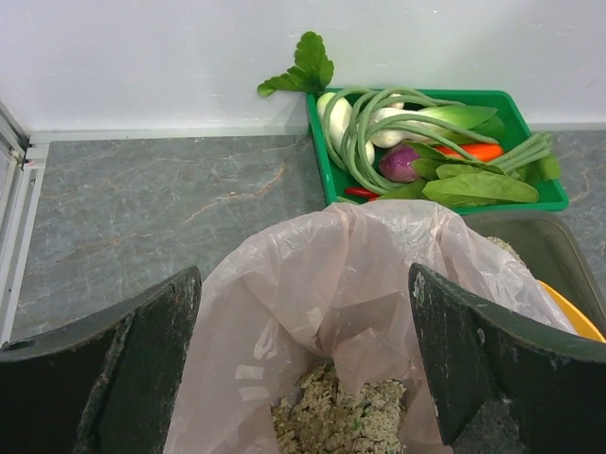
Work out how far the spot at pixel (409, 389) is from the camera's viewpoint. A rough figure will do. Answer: roughly 392 millimetres
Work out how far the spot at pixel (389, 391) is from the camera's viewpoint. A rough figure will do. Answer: roughly 401 millimetres
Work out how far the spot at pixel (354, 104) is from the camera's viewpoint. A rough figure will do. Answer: roughly 544 millimetres
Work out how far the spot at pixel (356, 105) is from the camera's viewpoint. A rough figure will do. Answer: roughly 544 millimetres
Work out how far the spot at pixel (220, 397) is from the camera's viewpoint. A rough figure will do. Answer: roughly 250 millimetres
